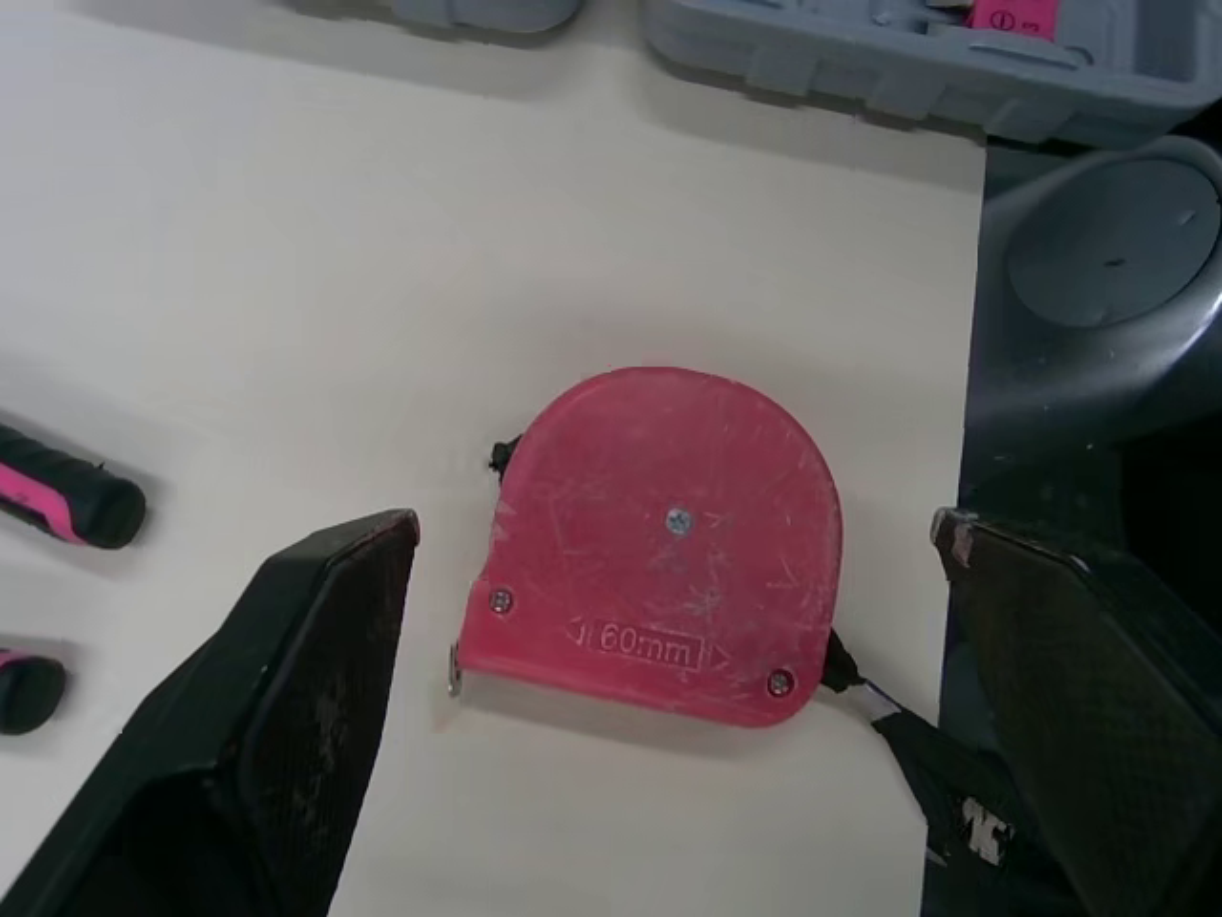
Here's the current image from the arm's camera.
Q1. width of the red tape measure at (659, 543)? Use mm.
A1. 58 millimeters wide.

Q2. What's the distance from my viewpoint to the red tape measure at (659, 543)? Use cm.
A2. Its depth is about 12.4 centimeters.

